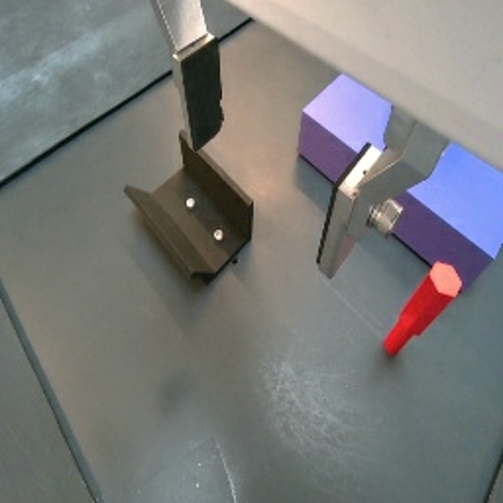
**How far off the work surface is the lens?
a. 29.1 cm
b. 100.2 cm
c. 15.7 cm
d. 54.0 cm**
a.

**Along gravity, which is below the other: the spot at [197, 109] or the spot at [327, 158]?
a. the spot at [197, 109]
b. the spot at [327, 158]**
b.

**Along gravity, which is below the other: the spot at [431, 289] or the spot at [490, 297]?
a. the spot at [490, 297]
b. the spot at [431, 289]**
a.

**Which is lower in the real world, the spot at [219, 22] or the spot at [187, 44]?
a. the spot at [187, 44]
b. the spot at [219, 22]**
b.

